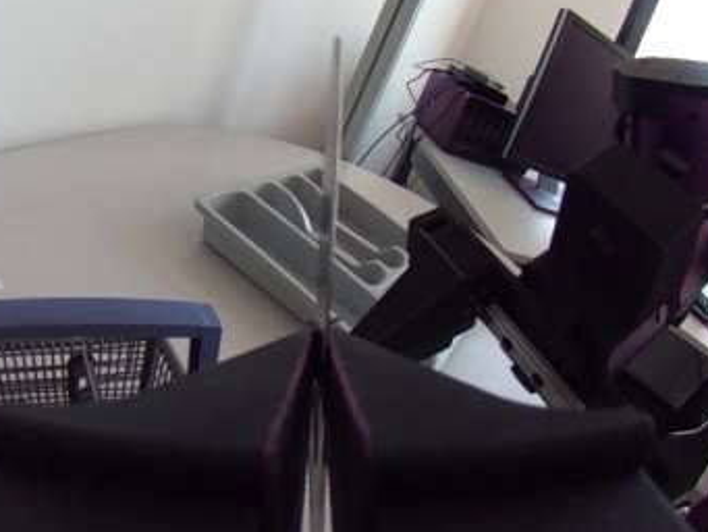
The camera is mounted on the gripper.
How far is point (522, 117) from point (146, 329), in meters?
about 1.173 meters
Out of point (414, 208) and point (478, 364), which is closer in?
point (478, 364)
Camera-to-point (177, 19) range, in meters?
about 0.702 meters
